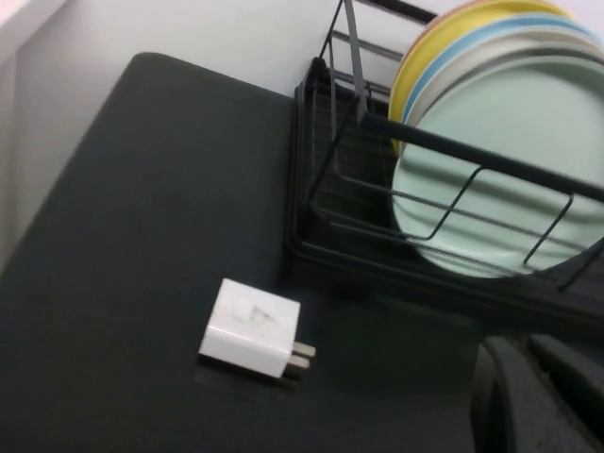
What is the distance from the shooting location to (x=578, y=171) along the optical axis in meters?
0.466

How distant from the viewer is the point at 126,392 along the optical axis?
1.057ft

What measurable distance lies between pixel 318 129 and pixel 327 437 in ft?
1.164

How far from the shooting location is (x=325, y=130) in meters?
0.616

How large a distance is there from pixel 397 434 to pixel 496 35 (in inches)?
11.97

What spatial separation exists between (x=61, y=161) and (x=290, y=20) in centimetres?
36.8

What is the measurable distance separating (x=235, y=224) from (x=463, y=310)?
0.205 meters

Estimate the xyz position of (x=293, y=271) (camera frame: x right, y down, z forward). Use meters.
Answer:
(-0.004, 0.029, 0.447)

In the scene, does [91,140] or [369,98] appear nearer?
[91,140]

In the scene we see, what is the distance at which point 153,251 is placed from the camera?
41.3 cm

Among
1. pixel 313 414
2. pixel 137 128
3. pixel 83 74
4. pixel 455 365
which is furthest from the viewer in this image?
pixel 83 74

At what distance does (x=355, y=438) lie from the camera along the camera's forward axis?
0.349m

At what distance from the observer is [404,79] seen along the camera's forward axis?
53.2 centimetres

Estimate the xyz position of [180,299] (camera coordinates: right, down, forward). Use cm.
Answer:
(-8.0, 4.4, 38.6)

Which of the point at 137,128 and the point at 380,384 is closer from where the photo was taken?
the point at 380,384

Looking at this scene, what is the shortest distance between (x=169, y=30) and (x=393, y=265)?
0.408 metres

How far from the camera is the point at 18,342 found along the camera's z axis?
0.324 metres

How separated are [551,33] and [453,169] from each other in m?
0.126

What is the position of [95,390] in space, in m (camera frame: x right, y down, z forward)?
(-0.112, 0.086, 0.317)

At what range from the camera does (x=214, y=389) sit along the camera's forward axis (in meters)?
0.342

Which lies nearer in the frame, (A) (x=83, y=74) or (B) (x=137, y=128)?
(B) (x=137, y=128)

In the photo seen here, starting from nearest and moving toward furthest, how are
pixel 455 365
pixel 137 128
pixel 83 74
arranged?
pixel 455 365
pixel 137 128
pixel 83 74

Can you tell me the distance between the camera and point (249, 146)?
0.568 m
